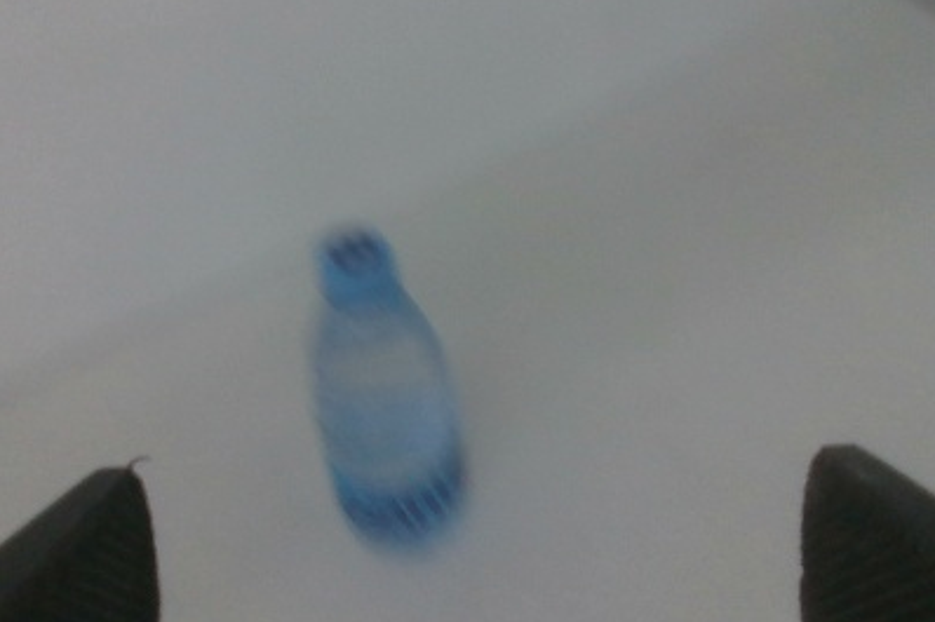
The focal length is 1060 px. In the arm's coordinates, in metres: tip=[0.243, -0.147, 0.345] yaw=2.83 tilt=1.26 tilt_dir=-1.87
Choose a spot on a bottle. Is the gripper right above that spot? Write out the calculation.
Bottle: at (386, 491)
Where the gripper would land: below the image
Offset right in the image ≈ -0.049 m
Offset up in the image ≈ 0.216 m
Image right, in the arm's axes = (cos(yaw), sin(yaw)) = (cos(2.83), sin(2.83)) = (-0.952, 0.307)
Image up, in the arm's axes = (-sin(yaw), cos(yaw)) = (-0.307, -0.952)
Move = offset right × image right + offset up × image up = -0.049 × (-0.952, 0.307) + 0.216 × (-0.307, -0.952) = (-0.020, -0.221) m
Target = tip + move = (0.243, -0.147) + (-0.020, -0.221) = (0.223, -0.368) m
Distance to move = √((-0.020)² + (-0.221)²) = 0.222 m
Lined up (within 0.02 m)? 0.222 ≥ 0.02, so no
